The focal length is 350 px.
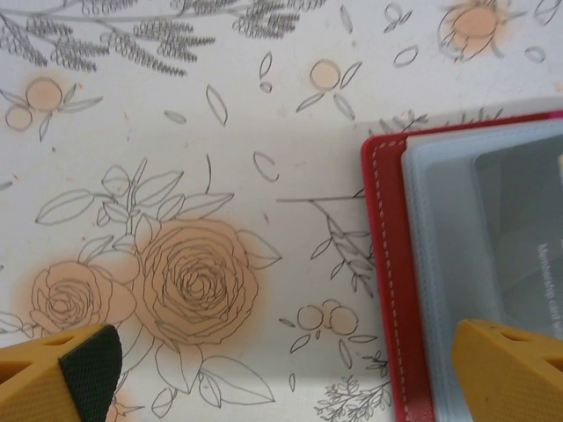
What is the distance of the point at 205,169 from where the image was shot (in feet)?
0.360

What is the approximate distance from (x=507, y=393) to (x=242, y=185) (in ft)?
0.276

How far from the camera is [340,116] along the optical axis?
10.8 cm

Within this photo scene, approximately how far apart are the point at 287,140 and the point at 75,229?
7.4 cm

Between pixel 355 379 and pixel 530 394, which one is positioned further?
pixel 355 379

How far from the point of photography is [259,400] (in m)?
0.111

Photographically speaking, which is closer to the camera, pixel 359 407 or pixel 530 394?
pixel 530 394

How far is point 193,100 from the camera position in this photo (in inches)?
4.30

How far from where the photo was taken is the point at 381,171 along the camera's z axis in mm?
104

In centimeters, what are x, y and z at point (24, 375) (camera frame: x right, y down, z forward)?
(-4.8, 3.1, 6.5)

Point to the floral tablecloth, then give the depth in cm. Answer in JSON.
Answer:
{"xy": [177, 132], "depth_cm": 11.0}

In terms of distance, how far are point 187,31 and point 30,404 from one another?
0.343 feet

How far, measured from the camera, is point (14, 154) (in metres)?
0.111

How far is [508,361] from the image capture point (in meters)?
0.071

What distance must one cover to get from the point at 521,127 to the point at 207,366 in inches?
4.73

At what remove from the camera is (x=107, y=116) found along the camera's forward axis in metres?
0.110

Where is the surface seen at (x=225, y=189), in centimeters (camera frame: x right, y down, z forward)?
(-1.6, -0.7, 11.0)
